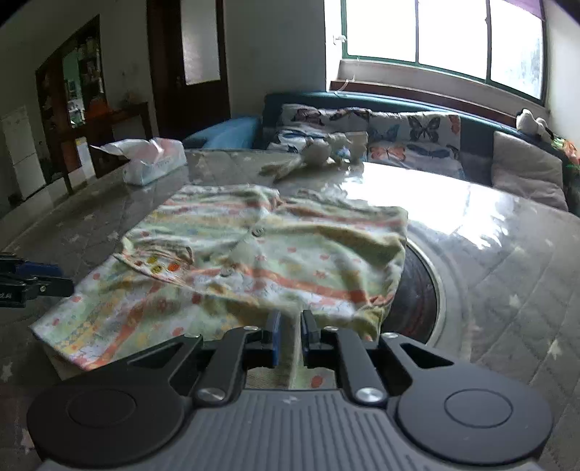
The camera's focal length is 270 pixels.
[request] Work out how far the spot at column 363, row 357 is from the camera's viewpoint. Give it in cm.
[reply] approx. 7.4cm
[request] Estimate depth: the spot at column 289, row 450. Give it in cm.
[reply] approx. 3.9cm
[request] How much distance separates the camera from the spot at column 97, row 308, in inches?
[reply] approx. 8.0in
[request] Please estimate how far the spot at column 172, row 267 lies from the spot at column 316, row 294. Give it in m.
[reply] approx. 0.148m
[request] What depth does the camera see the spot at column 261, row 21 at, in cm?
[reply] approx. 139.2cm
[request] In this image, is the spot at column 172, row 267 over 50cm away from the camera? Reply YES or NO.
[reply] NO
